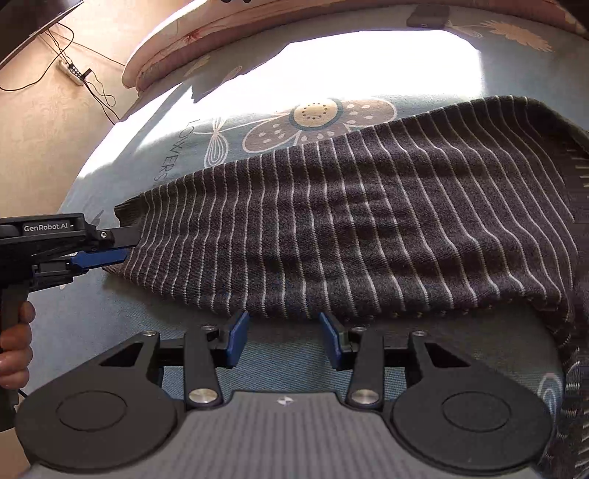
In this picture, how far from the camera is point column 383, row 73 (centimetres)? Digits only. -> 27.7
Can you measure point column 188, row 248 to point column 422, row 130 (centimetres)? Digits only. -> 24.5
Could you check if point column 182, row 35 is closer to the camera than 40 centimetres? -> Nope
